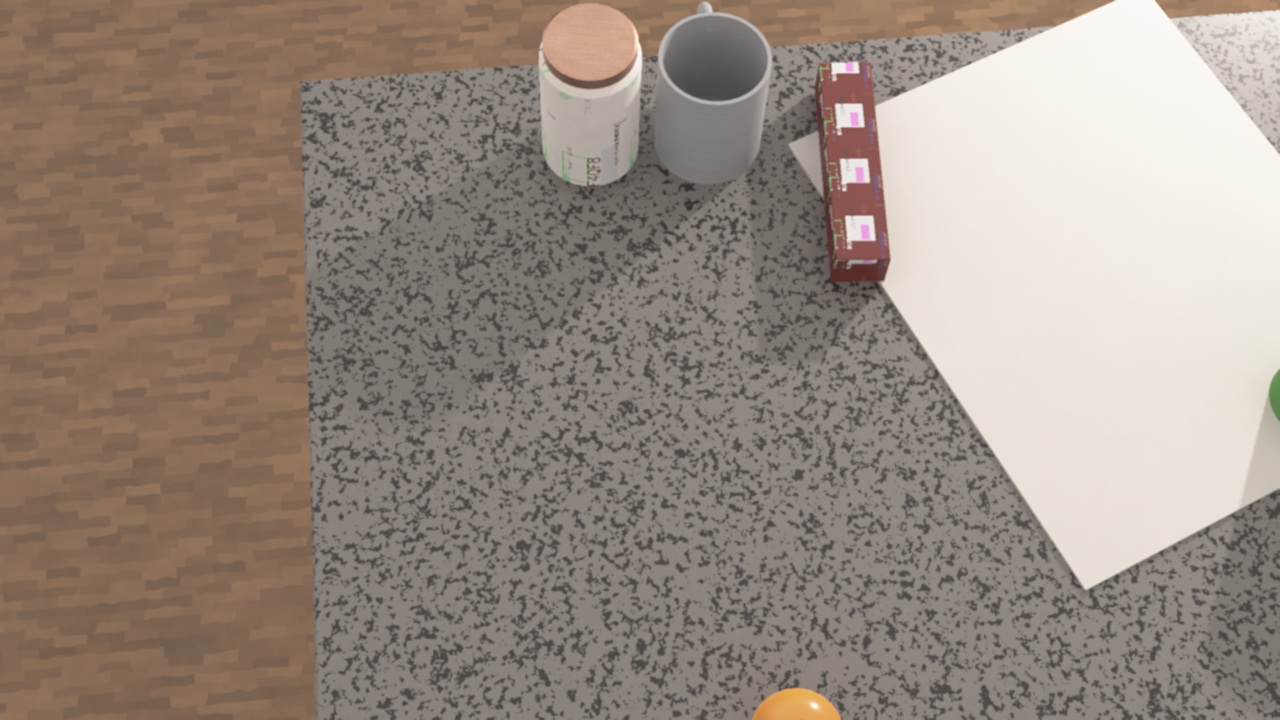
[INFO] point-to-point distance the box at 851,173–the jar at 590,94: 0.7 feet
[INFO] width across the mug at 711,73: 0.3 feet
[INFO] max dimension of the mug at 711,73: 0.4 feet
